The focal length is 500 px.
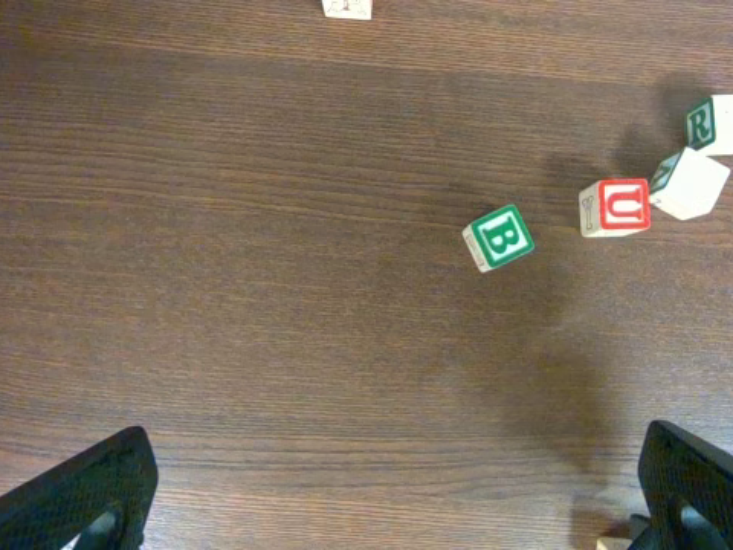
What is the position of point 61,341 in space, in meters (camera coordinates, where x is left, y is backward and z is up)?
(0.193, -0.327, -0.042)

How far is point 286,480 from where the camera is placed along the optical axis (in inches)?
12.32

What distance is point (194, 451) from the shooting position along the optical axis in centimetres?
31.7

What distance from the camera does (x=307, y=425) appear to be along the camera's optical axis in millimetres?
315

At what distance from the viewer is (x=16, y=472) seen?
322 millimetres

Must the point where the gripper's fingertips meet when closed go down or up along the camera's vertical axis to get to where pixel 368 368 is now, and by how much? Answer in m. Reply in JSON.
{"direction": "down", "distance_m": 0.026}

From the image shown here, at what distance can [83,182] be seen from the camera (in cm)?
33.4

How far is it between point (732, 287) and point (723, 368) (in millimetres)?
53

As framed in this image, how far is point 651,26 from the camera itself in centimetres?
32.3

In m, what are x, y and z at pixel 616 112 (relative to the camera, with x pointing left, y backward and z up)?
(-0.167, -0.320, 0.109)

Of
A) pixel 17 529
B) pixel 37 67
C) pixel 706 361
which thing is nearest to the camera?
pixel 17 529

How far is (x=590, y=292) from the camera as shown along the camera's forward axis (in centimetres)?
31.2

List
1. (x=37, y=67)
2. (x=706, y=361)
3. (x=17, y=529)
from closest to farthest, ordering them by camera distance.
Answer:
(x=17, y=529) < (x=706, y=361) < (x=37, y=67)

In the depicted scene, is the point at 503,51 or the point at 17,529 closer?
the point at 17,529

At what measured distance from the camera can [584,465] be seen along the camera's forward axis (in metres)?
0.304

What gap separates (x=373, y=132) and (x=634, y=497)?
28.8 cm

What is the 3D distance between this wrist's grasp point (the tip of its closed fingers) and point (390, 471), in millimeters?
233

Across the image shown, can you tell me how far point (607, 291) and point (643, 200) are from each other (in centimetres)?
6.2

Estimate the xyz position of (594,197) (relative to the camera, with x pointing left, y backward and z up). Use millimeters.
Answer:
(-139, -291, 47)

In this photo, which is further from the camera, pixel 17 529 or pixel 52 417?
pixel 52 417

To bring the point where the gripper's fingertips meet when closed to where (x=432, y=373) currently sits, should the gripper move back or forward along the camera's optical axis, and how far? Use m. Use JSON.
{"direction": "forward", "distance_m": 0.218}

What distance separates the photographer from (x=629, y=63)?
32.2 centimetres

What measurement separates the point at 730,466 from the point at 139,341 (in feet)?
1.055

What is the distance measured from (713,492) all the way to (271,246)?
28.3 centimetres

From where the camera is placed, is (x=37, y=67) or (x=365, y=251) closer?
(x=365, y=251)

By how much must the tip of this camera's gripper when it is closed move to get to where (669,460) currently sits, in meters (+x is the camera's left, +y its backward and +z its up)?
(-0.047, 0.013, 0.002)
